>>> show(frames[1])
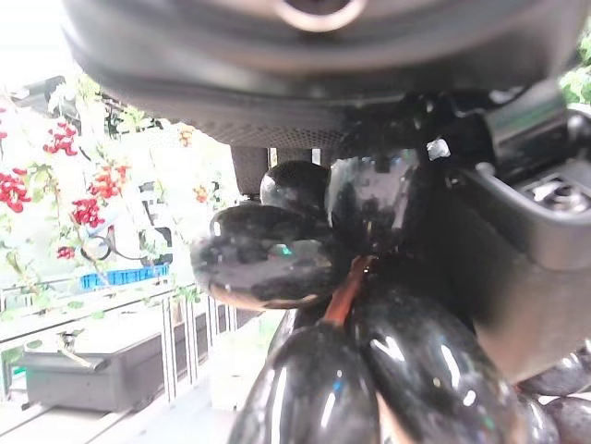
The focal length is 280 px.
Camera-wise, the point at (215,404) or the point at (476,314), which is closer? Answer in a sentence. In the depth comparison of the point at (215,404) and the point at (476,314), the closer one is the point at (476,314).
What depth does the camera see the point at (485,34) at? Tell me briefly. The point at (485,34) sits 1.8 in from the camera.
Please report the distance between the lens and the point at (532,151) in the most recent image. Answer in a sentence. The image puts the point at (532,151) in the most recent image at a depth of 2.4 in.
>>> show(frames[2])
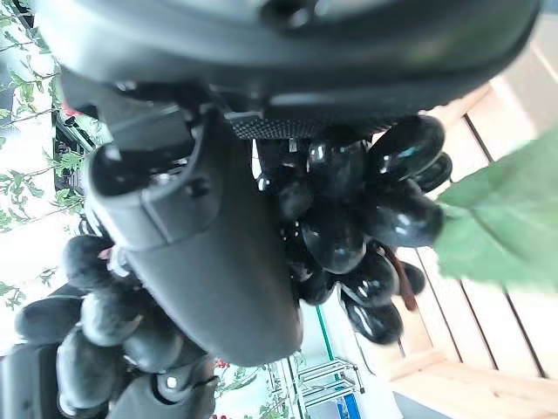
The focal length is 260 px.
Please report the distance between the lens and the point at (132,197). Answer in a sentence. The camera is separated from the point at (132,197) by 2.2 in.
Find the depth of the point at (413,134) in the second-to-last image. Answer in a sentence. The point at (413,134) in the second-to-last image is at a depth of 2.4 in.
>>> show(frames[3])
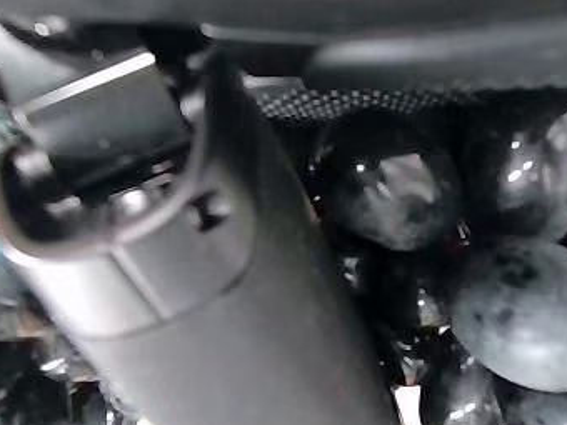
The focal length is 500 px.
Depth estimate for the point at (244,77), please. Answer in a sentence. Measured from the camera, the point at (244,77) is 2.8 in away.
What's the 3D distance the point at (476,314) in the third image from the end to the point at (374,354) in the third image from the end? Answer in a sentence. The distance from the point at (476,314) in the third image from the end to the point at (374,354) in the third image from the end is 1.2 in.
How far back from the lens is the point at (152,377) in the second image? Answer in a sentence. The range from the camera to the point at (152,377) in the second image is 5.3 in.
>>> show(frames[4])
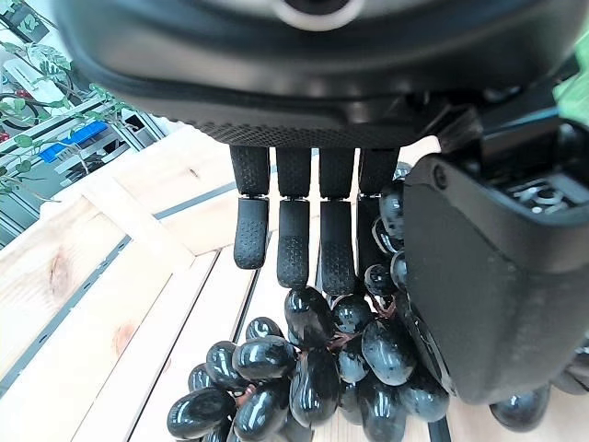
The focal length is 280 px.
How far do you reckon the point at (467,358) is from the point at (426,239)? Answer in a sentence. From the point at (467,358) to the point at (426,239) it is 1.3 in.
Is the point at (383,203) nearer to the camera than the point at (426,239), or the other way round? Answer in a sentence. In the comparison between the point at (426,239) and the point at (383,203), the closer to the camera is the point at (426,239).
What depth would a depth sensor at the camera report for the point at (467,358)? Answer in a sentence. From the viewpoint of this photo, the point at (467,358) is 2.9 in away.
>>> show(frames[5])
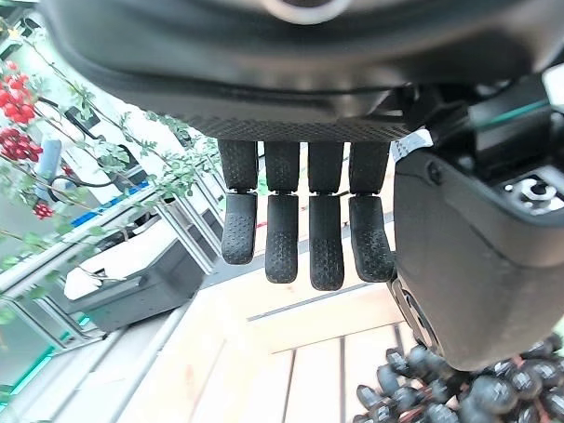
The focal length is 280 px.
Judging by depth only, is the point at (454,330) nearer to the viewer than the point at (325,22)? No
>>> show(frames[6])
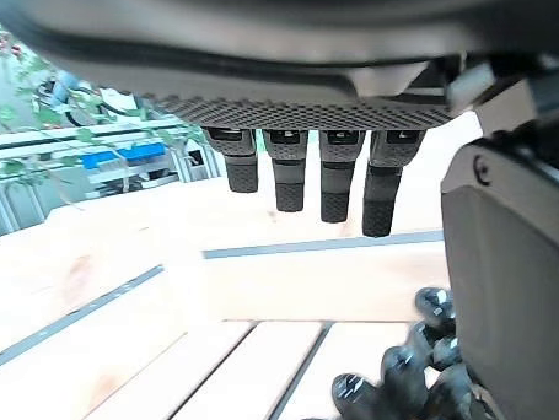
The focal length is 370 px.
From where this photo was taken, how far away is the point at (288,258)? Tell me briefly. The depth at the point at (288,258) is 12.4 in.
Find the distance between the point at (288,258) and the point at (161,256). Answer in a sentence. The vector from the point at (288,258) to the point at (161,256) has a length of 4.5 in.
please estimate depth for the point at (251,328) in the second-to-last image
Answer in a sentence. Measured from the camera, the point at (251,328) in the second-to-last image is 15.5 in away.
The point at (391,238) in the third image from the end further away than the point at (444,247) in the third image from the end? Yes
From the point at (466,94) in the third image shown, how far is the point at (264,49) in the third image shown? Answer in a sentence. The point at (466,94) in the third image shown and the point at (264,49) in the third image shown are 1.4 in apart.
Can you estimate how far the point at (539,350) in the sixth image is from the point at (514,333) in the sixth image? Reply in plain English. Straight-line distance, the point at (514,333) in the sixth image to the point at (539,350) in the sixth image: 0.2 in.
